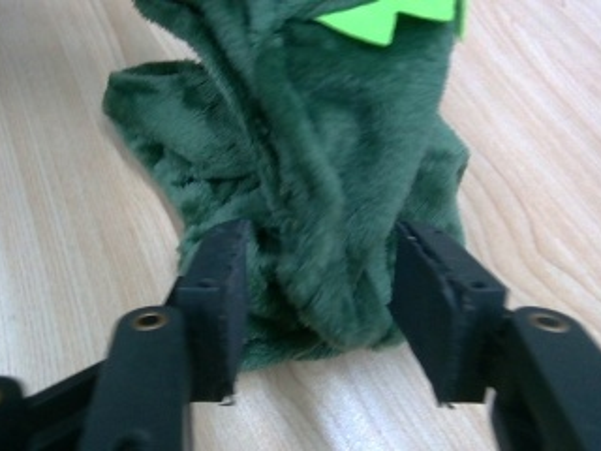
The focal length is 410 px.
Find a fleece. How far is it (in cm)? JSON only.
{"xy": [288, 136], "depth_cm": 12.0}
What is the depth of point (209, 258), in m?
0.086
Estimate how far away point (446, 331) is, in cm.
7.4
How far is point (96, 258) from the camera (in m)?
0.165
